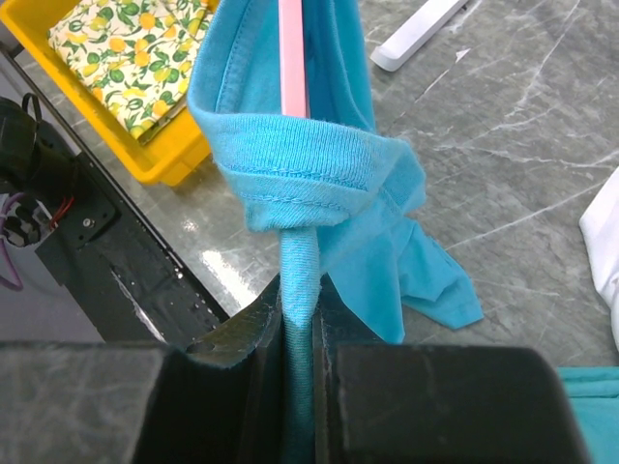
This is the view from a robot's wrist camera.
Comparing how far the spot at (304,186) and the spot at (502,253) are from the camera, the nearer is the spot at (304,186).
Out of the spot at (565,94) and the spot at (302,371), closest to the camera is the spot at (302,371).
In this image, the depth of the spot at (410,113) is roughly 45.2 cm.
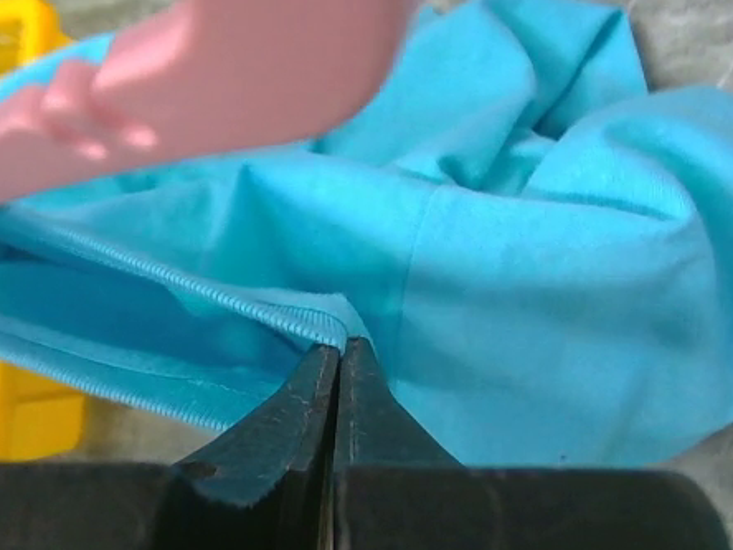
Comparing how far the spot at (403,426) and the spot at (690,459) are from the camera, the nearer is the spot at (403,426).
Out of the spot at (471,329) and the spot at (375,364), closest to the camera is the spot at (375,364).
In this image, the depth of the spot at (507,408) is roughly 17.6 cm.
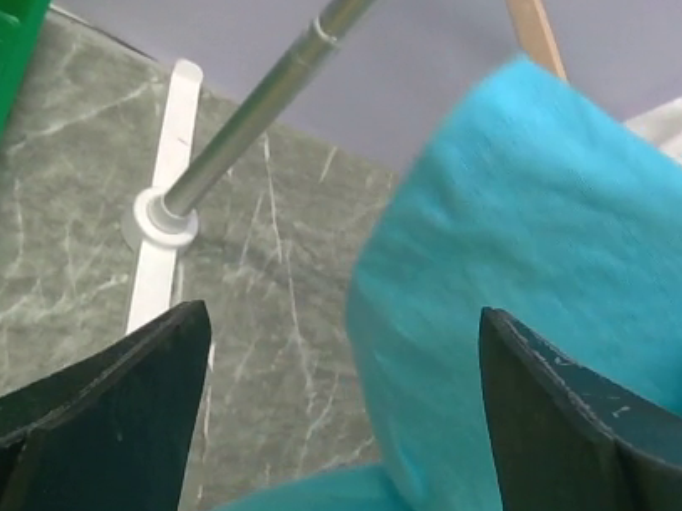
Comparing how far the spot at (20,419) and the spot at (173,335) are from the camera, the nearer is the spot at (20,419).
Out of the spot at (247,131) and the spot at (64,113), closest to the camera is the spot at (247,131).
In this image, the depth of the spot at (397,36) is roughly 64.6 cm.
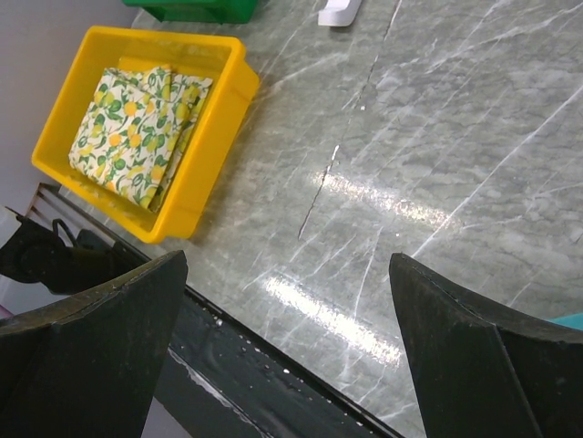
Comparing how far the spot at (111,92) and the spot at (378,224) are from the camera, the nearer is the spot at (378,224).
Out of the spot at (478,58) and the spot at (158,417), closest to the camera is the spot at (478,58).
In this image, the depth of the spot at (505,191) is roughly 28.3 cm.
